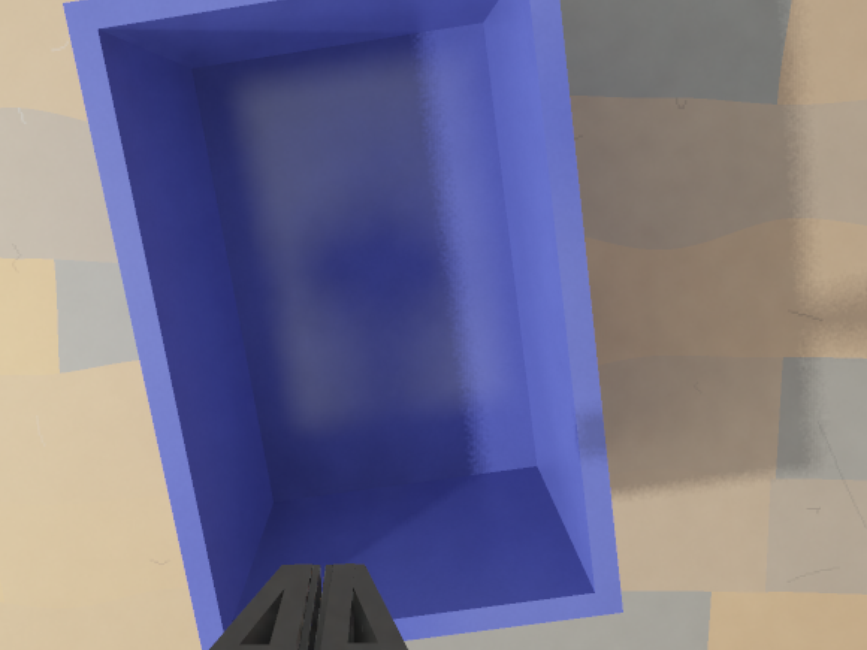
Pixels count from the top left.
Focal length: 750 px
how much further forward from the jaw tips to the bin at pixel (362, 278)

110 mm.

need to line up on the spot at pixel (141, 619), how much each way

Left 67 mm / down 85 mm.

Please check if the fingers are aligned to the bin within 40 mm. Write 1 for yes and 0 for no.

1

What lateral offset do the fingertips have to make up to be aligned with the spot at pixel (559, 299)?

Right 43 mm.

